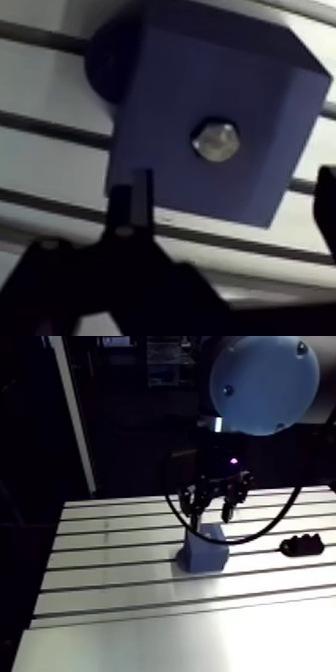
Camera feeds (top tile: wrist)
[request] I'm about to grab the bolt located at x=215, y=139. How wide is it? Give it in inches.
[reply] 0.7
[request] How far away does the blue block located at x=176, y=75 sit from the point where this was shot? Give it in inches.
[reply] 7.6
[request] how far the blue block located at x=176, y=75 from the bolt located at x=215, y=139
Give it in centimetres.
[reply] 3.0
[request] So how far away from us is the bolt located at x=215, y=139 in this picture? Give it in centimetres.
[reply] 20.3
